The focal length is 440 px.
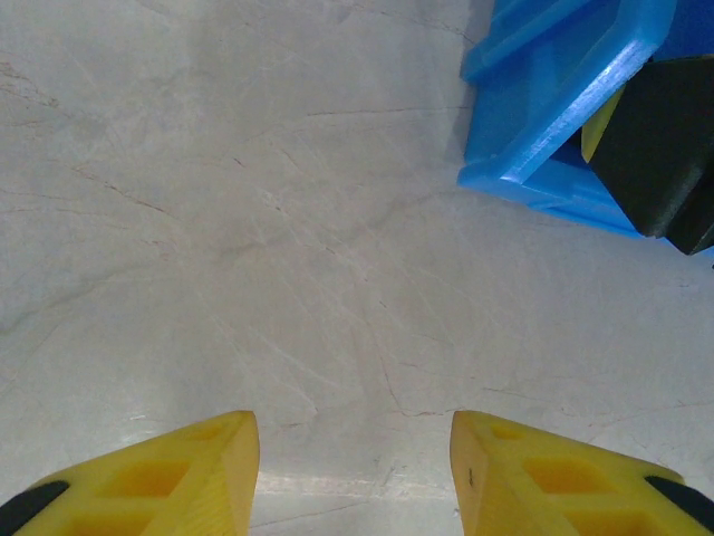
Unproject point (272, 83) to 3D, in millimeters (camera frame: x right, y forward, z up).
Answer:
(-36, 203, 87)

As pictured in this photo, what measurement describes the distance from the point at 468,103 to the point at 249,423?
0.205 m

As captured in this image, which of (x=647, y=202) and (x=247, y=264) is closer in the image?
(x=647, y=202)

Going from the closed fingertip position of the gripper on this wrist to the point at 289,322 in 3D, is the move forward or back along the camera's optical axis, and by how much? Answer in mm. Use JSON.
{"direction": "forward", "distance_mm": 120}

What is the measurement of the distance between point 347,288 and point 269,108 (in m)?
0.093

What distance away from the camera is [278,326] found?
211mm

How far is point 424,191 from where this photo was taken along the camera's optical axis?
228mm

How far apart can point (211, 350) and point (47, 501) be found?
147 mm

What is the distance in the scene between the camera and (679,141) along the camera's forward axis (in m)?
0.132

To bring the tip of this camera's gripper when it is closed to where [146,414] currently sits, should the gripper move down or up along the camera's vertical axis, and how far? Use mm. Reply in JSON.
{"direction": "down", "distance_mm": 31}

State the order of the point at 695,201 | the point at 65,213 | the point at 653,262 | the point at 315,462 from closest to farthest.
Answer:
the point at 695,201, the point at 65,213, the point at 315,462, the point at 653,262

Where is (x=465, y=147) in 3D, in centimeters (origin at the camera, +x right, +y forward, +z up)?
(6.1, 23.2, 6.4)

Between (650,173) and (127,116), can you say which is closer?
(650,173)

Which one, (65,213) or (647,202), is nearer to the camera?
(647,202)

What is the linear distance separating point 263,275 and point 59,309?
0.087m

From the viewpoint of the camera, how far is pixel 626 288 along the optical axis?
0.884 ft

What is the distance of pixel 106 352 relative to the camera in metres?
0.191

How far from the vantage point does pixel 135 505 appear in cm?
5.8

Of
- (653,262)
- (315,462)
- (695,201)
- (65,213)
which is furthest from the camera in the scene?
(653,262)

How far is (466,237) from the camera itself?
23.6 centimetres

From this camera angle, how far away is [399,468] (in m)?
0.234

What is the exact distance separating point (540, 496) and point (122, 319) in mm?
184

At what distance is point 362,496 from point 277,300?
0.372 ft

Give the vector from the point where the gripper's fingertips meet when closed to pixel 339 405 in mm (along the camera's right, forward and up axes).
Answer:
(-6, 130, -34)

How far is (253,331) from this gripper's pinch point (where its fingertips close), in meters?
0.125

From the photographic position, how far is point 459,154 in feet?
0.761

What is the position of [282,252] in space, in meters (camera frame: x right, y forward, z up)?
(-0.032, 0.210, 0.008)
